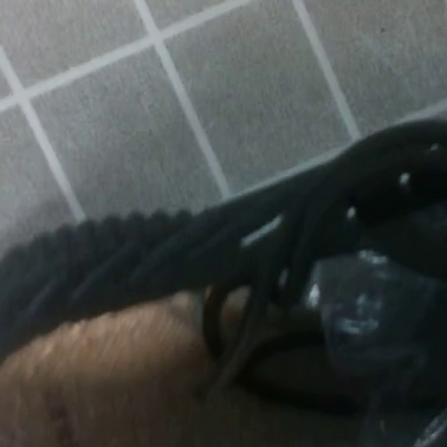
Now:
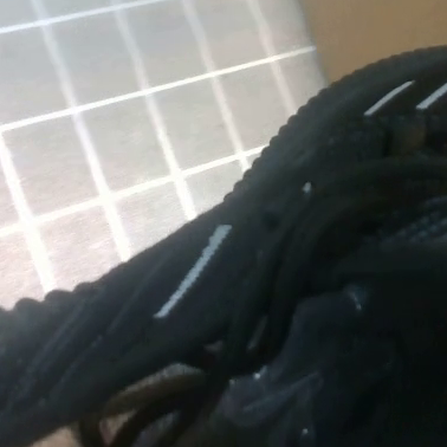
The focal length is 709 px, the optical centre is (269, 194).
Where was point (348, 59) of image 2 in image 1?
out of view
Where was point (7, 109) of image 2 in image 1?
out of view
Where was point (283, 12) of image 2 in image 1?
out of view
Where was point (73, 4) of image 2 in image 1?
out of view
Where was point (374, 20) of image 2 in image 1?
out of view
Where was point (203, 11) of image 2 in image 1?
out of view
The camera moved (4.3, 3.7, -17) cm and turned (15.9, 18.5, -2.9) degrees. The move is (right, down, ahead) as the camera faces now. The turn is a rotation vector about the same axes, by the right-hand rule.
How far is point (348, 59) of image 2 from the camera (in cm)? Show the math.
Same point in image 1: out of view, so can't triangulate
Depth by eye: about 39.1 cm
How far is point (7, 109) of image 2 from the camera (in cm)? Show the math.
Same point in image 1: out of view, so can't triangulate
Depth by eye: about 34.9 cm
